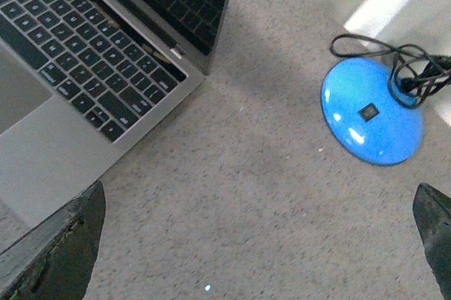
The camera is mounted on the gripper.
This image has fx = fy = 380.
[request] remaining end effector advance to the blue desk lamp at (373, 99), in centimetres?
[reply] 29.6 centimetres
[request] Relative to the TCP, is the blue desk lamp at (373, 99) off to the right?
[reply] Yes
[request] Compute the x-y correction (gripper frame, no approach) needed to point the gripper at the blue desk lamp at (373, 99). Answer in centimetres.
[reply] 16.2 centimetres to the right and 13.3 centimetres down
